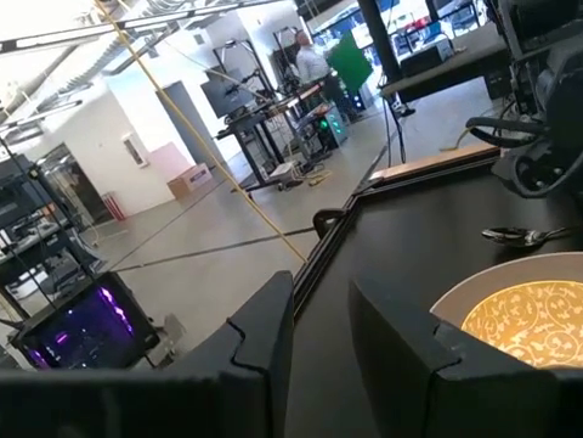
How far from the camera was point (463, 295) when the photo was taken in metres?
0.37

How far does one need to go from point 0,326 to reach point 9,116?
4.15 metres

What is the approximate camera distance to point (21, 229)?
257.0 centimetres

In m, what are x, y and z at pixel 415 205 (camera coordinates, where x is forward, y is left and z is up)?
(0.736, -0.232, 0.026)

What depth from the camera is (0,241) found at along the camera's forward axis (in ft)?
8.12

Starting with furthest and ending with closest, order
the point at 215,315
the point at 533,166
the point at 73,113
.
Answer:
the point at 73,113
the point at 215,315
the point at 533,166

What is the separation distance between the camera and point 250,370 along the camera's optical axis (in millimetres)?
57

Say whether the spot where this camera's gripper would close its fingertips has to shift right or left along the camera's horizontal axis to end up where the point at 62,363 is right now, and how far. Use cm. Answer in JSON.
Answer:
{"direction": "left", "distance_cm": 121.7}

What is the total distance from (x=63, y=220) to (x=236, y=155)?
3.15m

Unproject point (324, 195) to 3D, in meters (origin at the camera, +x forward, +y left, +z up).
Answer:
(3.858, -0.325, 0.231)

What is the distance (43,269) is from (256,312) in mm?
3137

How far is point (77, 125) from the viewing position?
583.8 cm

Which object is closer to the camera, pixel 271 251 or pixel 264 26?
pixel 271 251

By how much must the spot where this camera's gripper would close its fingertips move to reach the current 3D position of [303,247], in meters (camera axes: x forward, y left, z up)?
(2.921, -0.078, -0.199)

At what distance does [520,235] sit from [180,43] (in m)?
6.03

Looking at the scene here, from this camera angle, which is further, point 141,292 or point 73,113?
point 73,113

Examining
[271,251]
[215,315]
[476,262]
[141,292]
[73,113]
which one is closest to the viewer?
[476,262]

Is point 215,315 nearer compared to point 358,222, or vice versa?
point 358,222

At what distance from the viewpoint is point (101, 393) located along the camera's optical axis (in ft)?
0.11

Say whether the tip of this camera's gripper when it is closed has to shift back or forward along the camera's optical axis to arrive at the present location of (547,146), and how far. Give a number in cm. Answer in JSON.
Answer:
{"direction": "forward", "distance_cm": 27.3}

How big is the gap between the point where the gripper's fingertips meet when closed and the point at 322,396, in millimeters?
351

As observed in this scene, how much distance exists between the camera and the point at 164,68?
5.65m

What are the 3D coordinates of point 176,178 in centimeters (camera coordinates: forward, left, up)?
(623.9, 182.7, 64.7)

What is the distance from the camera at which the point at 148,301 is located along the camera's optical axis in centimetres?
350.4

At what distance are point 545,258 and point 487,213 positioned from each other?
0.774 ft

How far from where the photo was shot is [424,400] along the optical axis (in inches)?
2.44

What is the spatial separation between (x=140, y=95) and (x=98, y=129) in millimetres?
808
